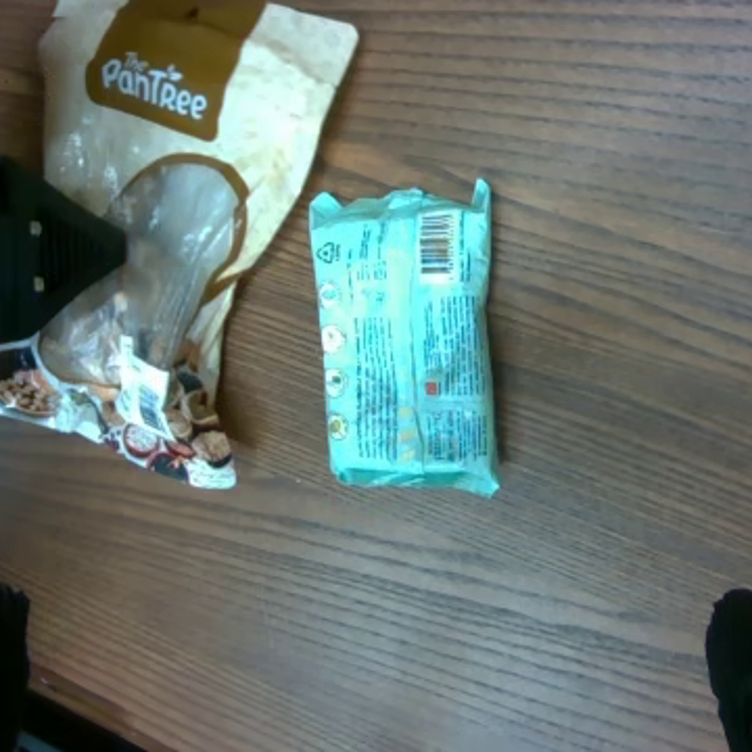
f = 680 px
Moving left or right — which one takes the gripper toward the barcode near (x=439, y=222)? Answer: right
Looking at this image, if the gripper moves 10 centimetres forward, will the fingertips travel beyond the barcode near (x=439, y=222)? Answer: No.
In camera-relative terms, what left/right, up/down and forward/back movement carries the barcode near (x=439, y=222) to the position of the green wipes packet near (x=402, y=257)? Measure in cm. Use signs: + is right and up and forward. Answer: -1.5, -1.3, +0.5
